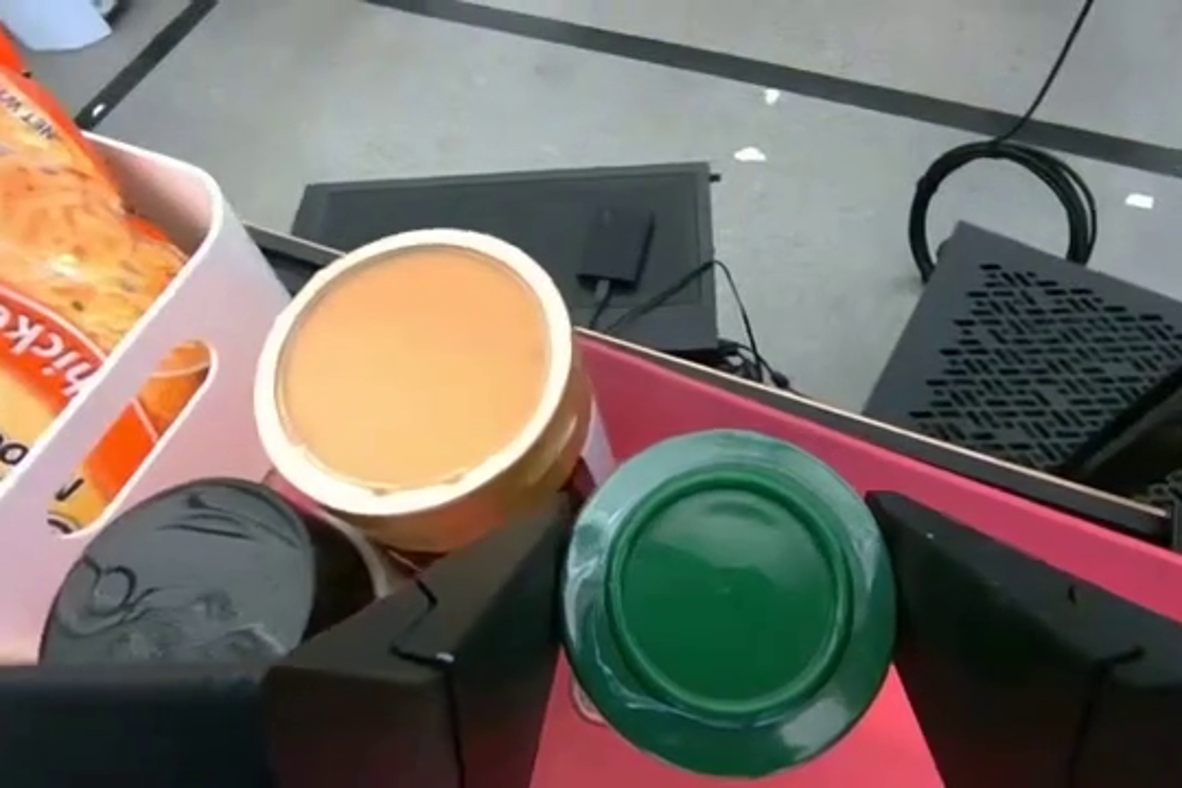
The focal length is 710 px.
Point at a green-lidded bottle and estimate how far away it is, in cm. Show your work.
Position in the image: (729, 596)
Edges: (561, 603), (896, 603)
Span in the image = 896 − 561 = 335 px
Real span ≈ 4.3 cm
Distance = focal length × real span / span in the image = 710 × 4.3 / 335 = 9.1 cm
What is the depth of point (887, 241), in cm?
128.8
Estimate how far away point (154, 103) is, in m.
1.640
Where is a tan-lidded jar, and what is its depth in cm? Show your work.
Position in the image: (421, 390)
Edges: (262, 443), (572, 347)
Span in the image = √((572 − 262)² + (443 − 347)²) = 325 px
Real span ≈ 5.6 cm
Distance = focal length × real span / span in the image = 710 × 5.6 / 325 = 12.2 cm
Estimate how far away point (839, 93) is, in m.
1.466
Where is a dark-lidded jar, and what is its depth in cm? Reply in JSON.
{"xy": [187, 574], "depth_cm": 11.1}
